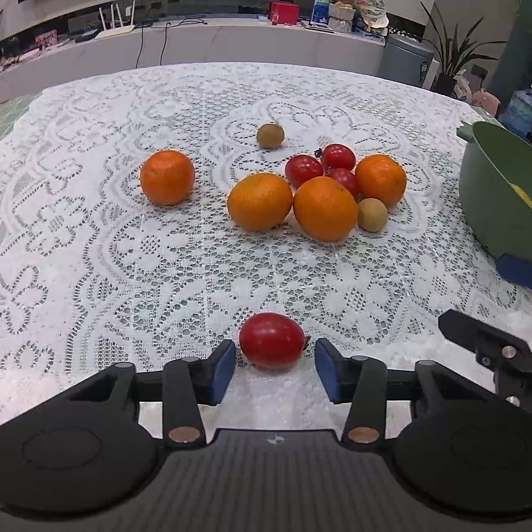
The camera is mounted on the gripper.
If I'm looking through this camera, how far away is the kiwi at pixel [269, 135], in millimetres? It's about 273 mm away.
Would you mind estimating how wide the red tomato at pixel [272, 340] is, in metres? It measures about 0.032 m.
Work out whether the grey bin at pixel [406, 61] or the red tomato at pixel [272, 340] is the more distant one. The grey bin.
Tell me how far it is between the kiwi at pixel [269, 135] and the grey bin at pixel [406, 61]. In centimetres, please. roughly 139.2 cm
